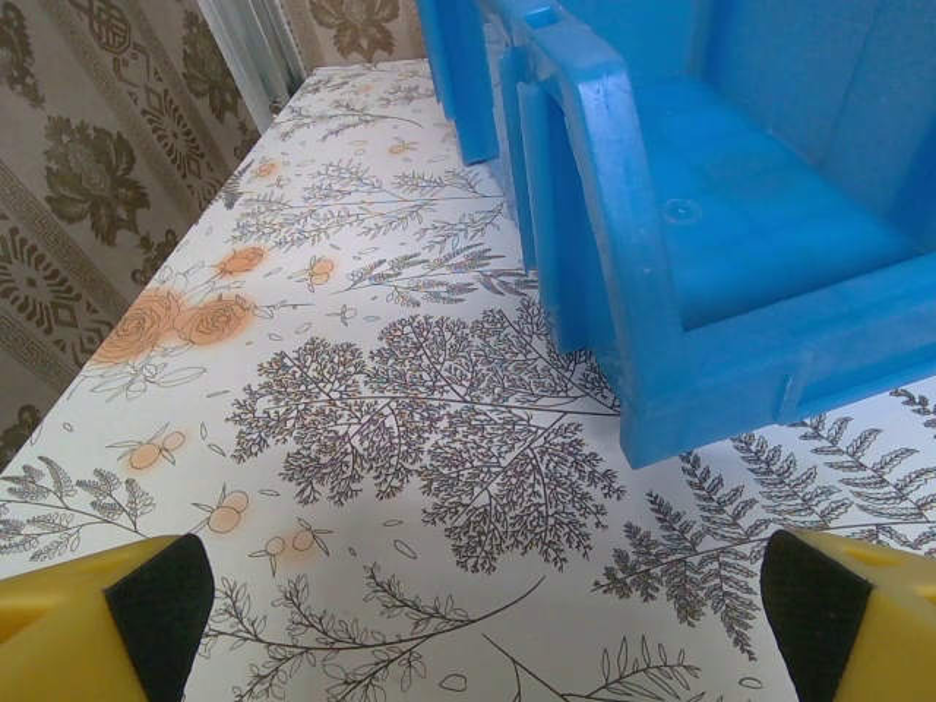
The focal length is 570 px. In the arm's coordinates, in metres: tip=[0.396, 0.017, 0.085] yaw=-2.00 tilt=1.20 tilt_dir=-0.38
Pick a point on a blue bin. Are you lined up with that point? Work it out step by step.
Blue bin: at (720, 168)
Spot straight below the gripper: (523, 670)
Error right in the image: about 0.104 m
Error up in the image: about 0.196 m
Image right, in the arm's axes = (cos(yaw), sin(yaw)) = (cos(-2.00), sin(-2.00)) = (-0.416, -0.909)
Image up, in the arm's axes = (-sin(yaw), cos(yaw)) = (0.909, -0.416)
Move = error right * image right + error up * image up = 0.104 * (-0.416, -0.909) + 0.196 * (0.909, -0.416) = (0.135, -0.176) m
Goal = tip + move = (0.396, 0.017) + (0.135, -0.176) = (0.531, -0.159) m
Distance to move = sqrt(0.135^2 + (-0.176)^2) = 0.222 m
Lined up (within 0.02 m)? 0.222 >= 0.02, so no
